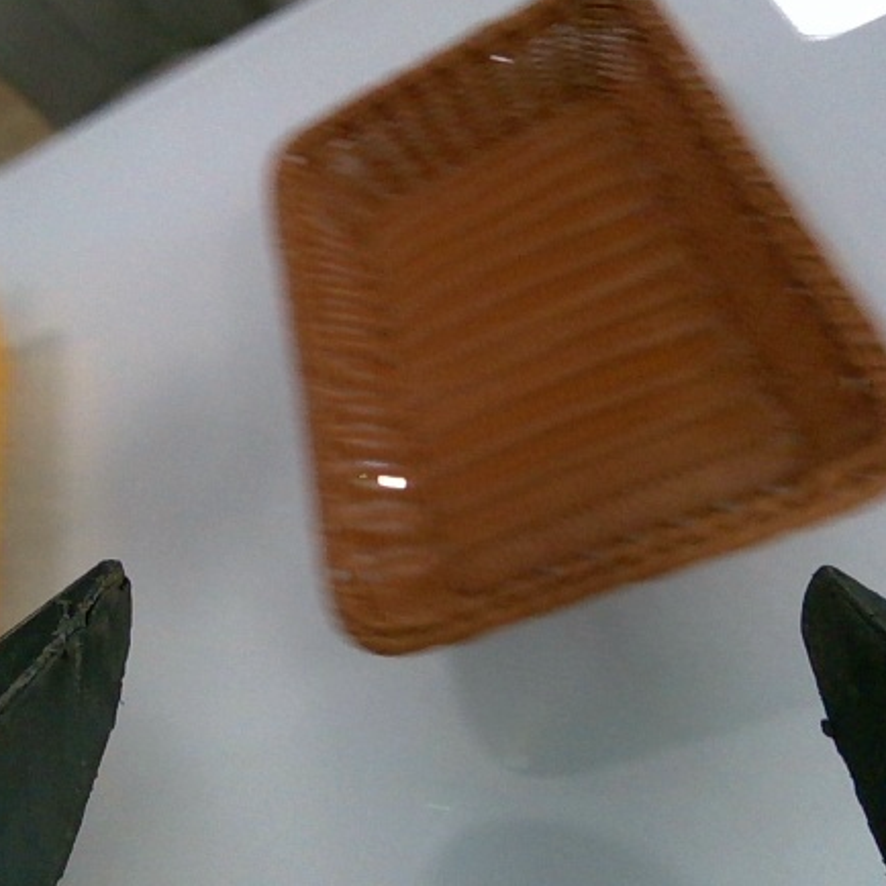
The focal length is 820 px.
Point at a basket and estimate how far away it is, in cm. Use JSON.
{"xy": [564, 335], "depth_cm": 42.1}
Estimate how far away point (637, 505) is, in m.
0.366
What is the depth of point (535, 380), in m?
0.415
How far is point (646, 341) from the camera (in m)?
0.401
